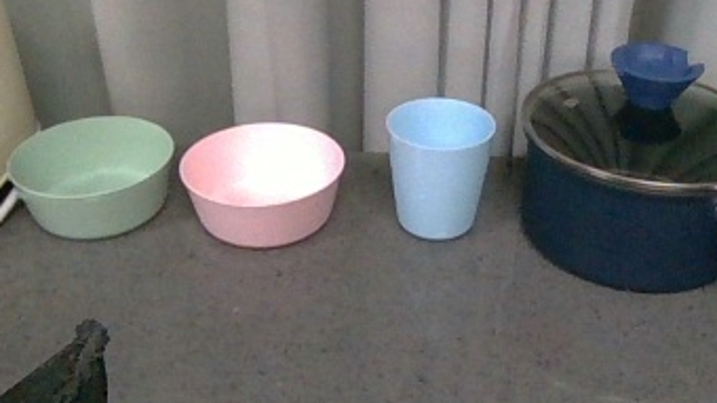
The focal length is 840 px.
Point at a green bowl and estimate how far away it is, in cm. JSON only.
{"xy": [89, 176], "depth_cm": 65.3}
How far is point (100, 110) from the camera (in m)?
0.73
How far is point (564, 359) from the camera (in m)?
0.49
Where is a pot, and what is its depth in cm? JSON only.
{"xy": [652, 163], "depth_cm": 52.0}
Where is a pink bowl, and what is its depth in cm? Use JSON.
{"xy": [262, 180], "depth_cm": 64.3}
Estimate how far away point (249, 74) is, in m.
0.67
